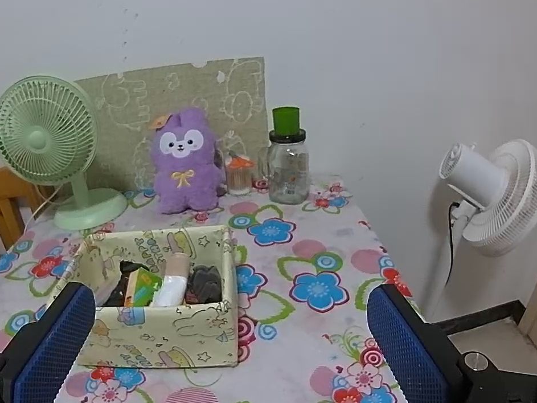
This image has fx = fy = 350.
**Question:** In which direction, rightward or leftward from the camera, would a sideways sweep of the green lid bring it into contact with the purple plush toy?
**Answer:** leftward

**Question:** Splitting the image down the middle, would the left piece hold more or less of the purple plush toy than the right piece?
**Answer:** more

**Question:** Compared with the right side of the image, does the left side show more or less of the pale yellow fabric box seen at (187, 334)?
**Answer:** more

**Question:** Sliding the pale yellow fabric box seen at (187, 334) straight sideways out of the frame, which way is the shorter trip, left or right?
**Answer:** left

